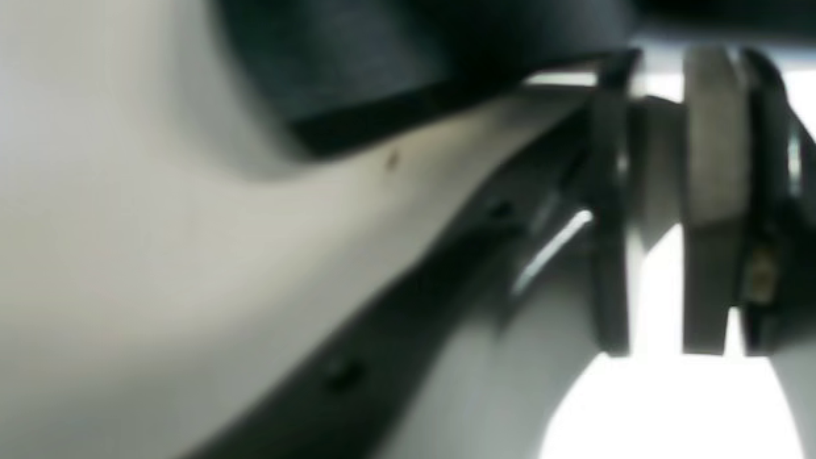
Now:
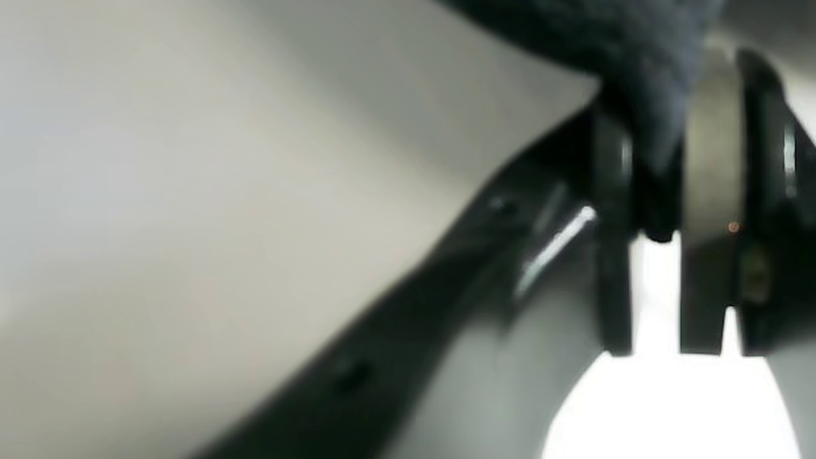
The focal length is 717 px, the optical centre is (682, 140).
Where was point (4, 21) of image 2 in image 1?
[122, 282]
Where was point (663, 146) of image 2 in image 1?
moved
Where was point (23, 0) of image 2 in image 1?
[157, 264]
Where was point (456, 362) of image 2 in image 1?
on the gripper
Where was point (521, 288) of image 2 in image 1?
on the gripper
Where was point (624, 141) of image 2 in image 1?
on the gripper
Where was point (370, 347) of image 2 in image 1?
on the gripper
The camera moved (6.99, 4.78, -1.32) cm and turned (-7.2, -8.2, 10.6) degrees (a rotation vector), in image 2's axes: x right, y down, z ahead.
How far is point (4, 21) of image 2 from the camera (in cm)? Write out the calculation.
In image 1: (122, 282)
Lens distortion: too large to triangulate
Depth ≈ 14.6 cm
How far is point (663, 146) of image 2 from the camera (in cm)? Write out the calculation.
In image 1: it moved, so can't triangulate
Depth ≈ 10.0 cm
